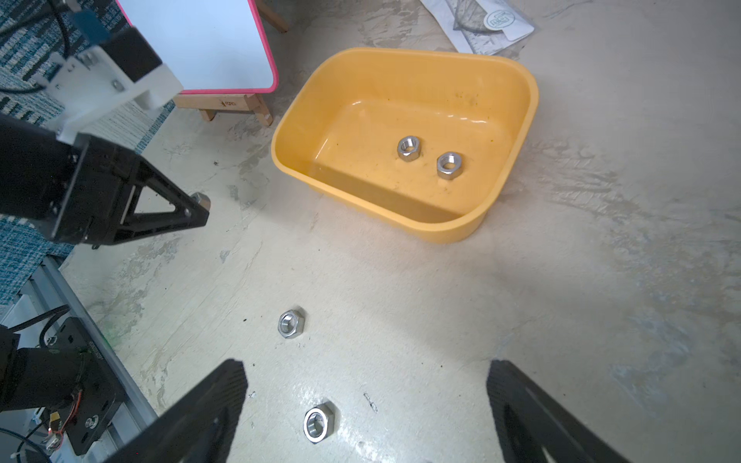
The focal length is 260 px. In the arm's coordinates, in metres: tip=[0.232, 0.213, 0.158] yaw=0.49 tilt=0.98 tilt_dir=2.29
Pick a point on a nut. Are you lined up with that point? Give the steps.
Nut: pixel (320, 417)
Spot straight below the gripper: (425, 376)
Error right in the image ≈ -0.097 m
Error up in the image ≈ -0.031 m
Image right, in the arm's axes = (cos(yaw), sin(yaw)) = (cos(0.49), sin(0.49)) = (0.882, 0.471)
Image up, in the arm's axes = (-sin(yaw), cos(yaw)) = (-0.471, 0.882)
Move = error right × image right + error up × image up = -0.097 × (0.882, 0.471) + (-0.031) × (-0.471, 0.882) = (-0.071, -0.073) m
New position = tip + move = (0.232, 0.213) + (-0.071, -0.073) = (0.161, 0.140) m
Length of the move = √((-0.071)² + (-0.073)²) = 0.102 m
Lined up (within 0.02 m)? 0.102 ≥ 0.02, so no
